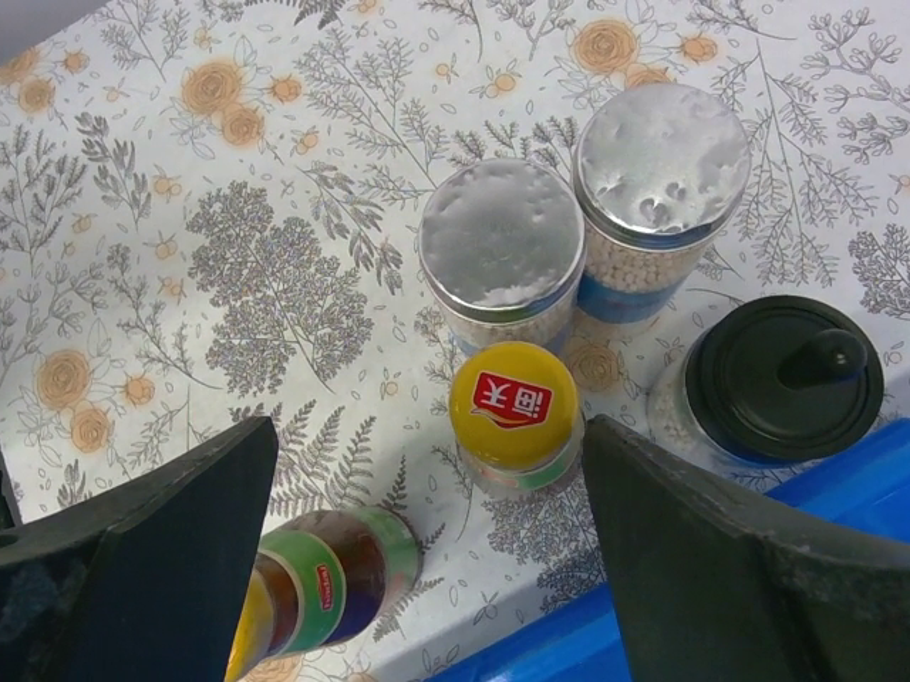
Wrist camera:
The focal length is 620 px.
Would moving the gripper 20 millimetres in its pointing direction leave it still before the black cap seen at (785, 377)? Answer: Yes.
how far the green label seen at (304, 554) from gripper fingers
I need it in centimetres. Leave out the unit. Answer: 8.2
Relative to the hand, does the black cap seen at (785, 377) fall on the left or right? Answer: right
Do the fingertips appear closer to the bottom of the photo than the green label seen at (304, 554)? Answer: No.
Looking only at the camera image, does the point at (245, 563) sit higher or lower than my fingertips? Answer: Lower.
